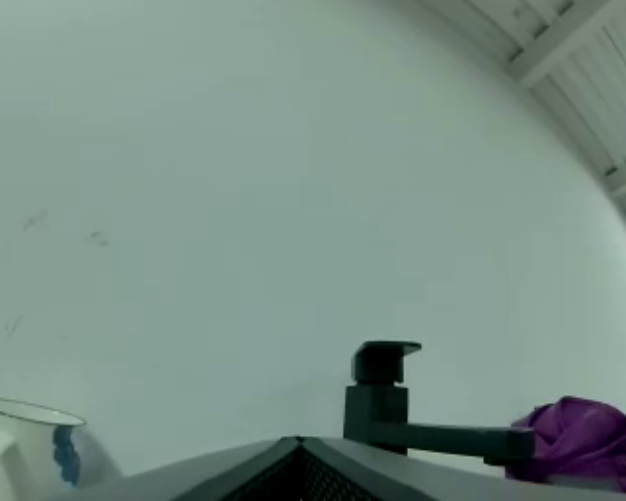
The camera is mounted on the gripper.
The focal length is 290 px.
### how far away is pixel x=346, y=203 from the camera in this shot
Write numbers in words.
Three hundred ninety-seven millimetres

### Estimate the camera's range to pixel x=195, y=418. Write numbers in words.
Two hundred fourteen millimetres

### Find the depth of pixel x=328, y=476. Write numbers in words.
Seventy-seven millimetres

### Pixel x=180, y=250: more than 590 millimetres from the lens or not?
No

### If you measured from the camera, would pixel x=550, y=351 or pixel x=509, y=379 be closer?
Pixel x=509, y=379

### In this picture, how far from the camera is pixel x=164, y=498? Write numbers in words.
Fifty-one millimetres

